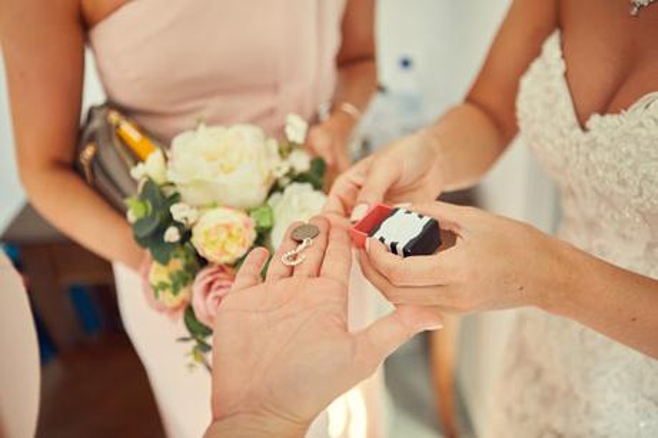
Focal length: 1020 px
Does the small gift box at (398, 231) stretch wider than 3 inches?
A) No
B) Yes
A
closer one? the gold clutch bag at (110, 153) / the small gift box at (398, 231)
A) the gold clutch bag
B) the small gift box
B
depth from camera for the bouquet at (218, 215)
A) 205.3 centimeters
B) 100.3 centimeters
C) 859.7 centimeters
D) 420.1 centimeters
B
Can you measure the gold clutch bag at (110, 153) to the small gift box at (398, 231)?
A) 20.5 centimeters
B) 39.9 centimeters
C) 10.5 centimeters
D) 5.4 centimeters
B
